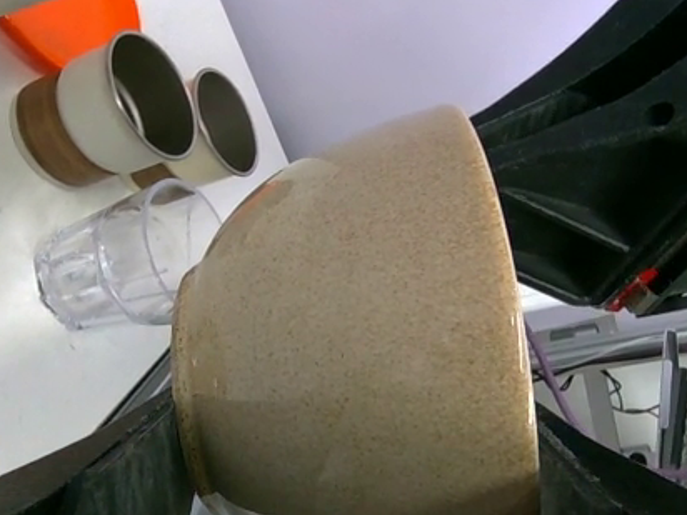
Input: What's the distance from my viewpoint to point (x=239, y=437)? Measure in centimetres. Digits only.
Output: 11.6
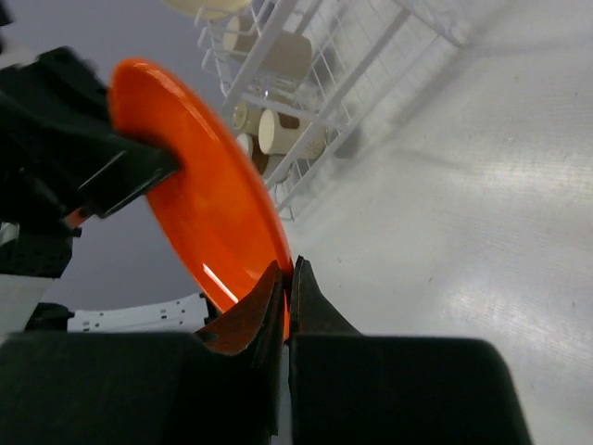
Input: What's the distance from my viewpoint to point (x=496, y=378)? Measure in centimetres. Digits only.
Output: 3.1
